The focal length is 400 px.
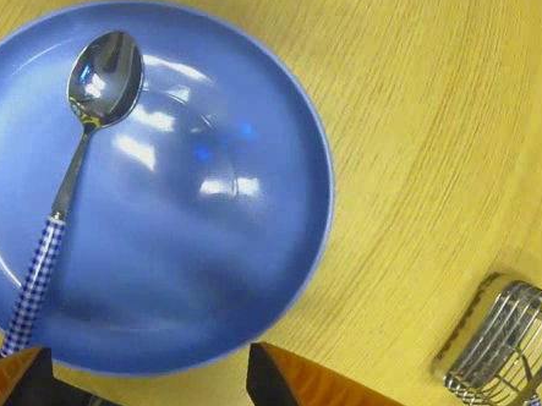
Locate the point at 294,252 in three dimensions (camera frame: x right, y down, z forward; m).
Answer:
(0.013, 0.029, 0.206)

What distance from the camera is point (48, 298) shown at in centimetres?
18.8

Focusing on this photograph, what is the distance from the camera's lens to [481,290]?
0.852ft

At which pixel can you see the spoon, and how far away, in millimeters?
(76, 170), 185 millimeters

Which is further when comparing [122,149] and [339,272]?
[339,272]

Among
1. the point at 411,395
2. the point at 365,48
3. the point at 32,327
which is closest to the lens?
the point at 32,327

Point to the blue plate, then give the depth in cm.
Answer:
[223, 280], 21.0 cm

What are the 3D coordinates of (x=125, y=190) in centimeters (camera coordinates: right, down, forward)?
(-7.5, -0.8, 19.8)

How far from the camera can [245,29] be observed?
0.206 meters

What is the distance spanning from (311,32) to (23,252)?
216 mm

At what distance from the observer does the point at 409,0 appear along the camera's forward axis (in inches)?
8.66

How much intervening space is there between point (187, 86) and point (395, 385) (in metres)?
0.273

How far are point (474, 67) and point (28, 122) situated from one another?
278mm

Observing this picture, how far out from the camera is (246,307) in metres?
0.209

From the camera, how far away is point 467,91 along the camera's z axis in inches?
9.27

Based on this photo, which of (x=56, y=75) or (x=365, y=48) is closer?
(x=56, y=75)

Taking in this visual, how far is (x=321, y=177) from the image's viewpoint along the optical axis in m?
0.196

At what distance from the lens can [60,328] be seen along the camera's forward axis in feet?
0.609

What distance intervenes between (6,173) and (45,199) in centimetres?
2.7

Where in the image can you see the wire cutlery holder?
[523,347]
